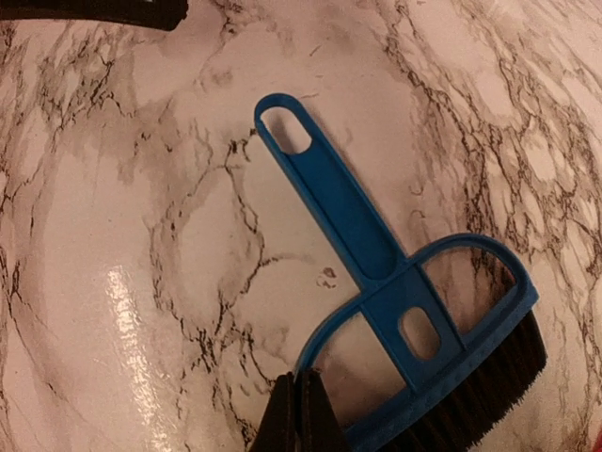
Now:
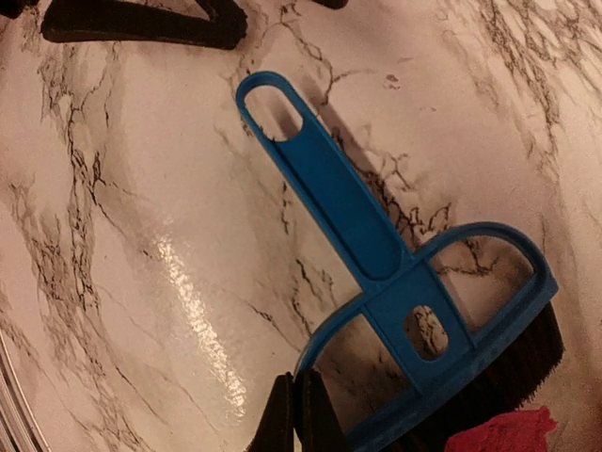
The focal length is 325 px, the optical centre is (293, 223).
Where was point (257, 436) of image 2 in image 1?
on the gripper
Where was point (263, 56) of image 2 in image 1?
[193, 209]
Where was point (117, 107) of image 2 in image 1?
[42, 217]
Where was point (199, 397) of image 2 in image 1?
out of view
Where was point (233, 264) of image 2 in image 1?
[127, 428]
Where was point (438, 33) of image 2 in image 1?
[405, 214]
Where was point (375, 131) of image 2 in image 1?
[291, 337]
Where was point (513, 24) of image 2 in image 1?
[498, 202]
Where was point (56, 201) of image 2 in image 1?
out of view
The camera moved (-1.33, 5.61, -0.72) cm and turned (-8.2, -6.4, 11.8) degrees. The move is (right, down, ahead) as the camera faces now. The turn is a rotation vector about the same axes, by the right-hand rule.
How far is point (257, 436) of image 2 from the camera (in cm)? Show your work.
Match in image 1: it moves with the camera, so can't triangulate
Depth by eye ~ 6.3 cm
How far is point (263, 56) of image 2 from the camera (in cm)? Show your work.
Match in image 1: (193, 209)
Lens distortion: too large to triangulate
Depth by eye ~ 12.6 cm
